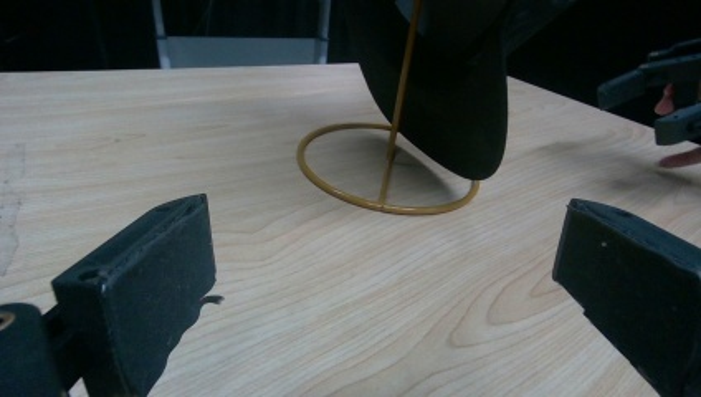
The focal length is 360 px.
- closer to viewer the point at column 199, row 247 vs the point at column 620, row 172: the point at column 199, row 247
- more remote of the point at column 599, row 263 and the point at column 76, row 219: the point at column 76, row 219
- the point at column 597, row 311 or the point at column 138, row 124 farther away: the point at column 138, row 124
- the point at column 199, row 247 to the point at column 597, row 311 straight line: 3.5 in
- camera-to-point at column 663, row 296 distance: 2.5 in
